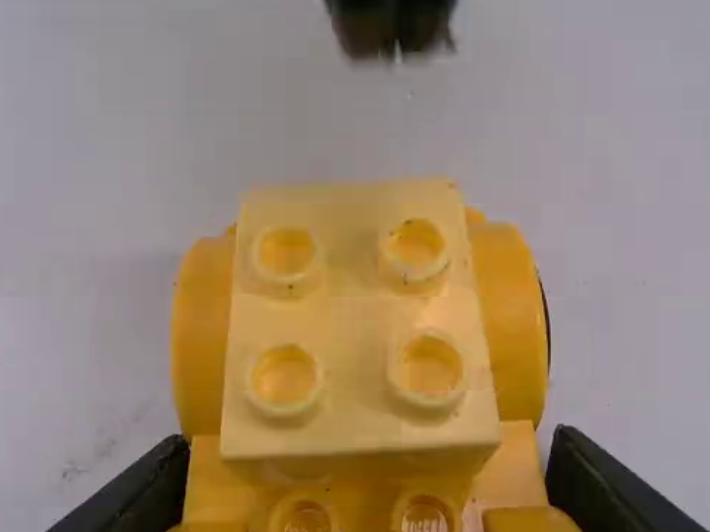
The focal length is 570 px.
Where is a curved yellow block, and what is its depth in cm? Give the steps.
Pixel: (509, 285)
Edge pixels: (498, 223), (530, 420)
Size in the image = √((530 - 498)² + (420 - 223)²) = 200 px
Actual size ≈ 3.1 cm
Depth = focal length × actual size / size in the image = 570 × 3.1 / 200 = 8.8 cm
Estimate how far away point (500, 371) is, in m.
0.082
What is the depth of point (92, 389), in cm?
11.1
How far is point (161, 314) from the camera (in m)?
0.120
